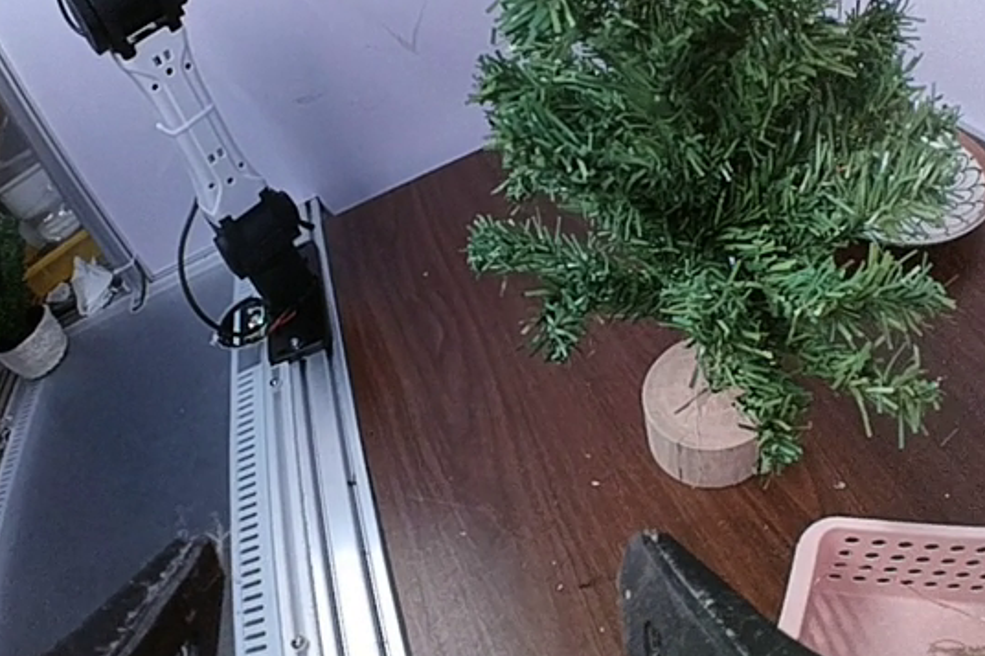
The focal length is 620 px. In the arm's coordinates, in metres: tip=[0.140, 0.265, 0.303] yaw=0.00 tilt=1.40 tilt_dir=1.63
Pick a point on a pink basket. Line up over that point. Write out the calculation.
Pink basket: pixel (886, 596)
Where the gripper would land: below the picture
Gap right in the picture ≈ 0.181 m
Gap up in the picture ≈ 0.042 m
Picture right, in the arm's axes = (cos(yaw), sin(yaw)) = (cos(0.00), sin(0.00)) = (1.000, 0.000)
Picture up, in the arm's axes = (-sin(yaw), cos(yaw)) = (0.000, 1.000)
Move = gap right × picture right + gap up × picture up = 0.181 × (1.000, 0.000) + 0.042 × (0.000, 1.000) = (0.181, 0.042) m
Goal = tip + move = (0.140, 0.265) + (0.181, 0.042) = (0.321, 0.307) m
Distance to move = √(0.181² + 0.042²) = 0.186 m
Lined up before moving (within 0.02 m)? 0.186 ≥ 0.02, so no
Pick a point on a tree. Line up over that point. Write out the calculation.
Tree: pixel (715, 125)
Where the gripper would land: below the picture
Gap right in the picture ≈ 0.117 m
Gap up in the picture ≈ 0.171 m
Picture right, in the arm's axes = (cos(yaw), sin(yaw)) = (cos(0.00), sin(0.00)) = (1.000, 0.000)
Picture up, in the arm's axes = (-sin(yaw), cos(yaw)) = (0.000, 1.000)
Move = gap right × picture right + gap up × picture up = 0.117 × (1.000, 0.000) + 0.171 × (0.000, 1.000) = (0.117, 0.171) m
Goal = tip + move = (0.140, 0.265) + (0.117, 0.171) = (0.257, 0.436) m
Distance to move = √(0.117² + 0.171²) = 0.207 m
Lined up before moving (within 0.02 m)? 0.207 ≥ 0.02, so no
